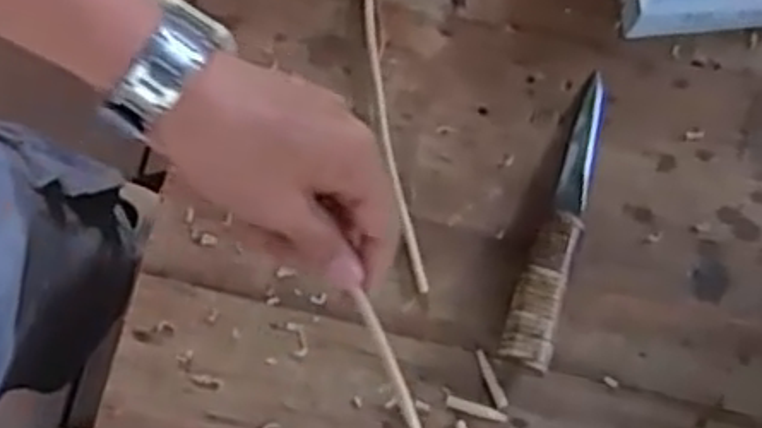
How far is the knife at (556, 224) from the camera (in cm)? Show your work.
Edge pixels: (594, 72), (519, 368)
True size across the view ≈ 17.3 cm
Size in the image = √((594 − 519)² + (368 − 72)²) = 305 px
Focal length ≈ 1010 px
Distance = focal length × true size / size in the image = 1010 × 17.3 / 305 = 57.3 cm
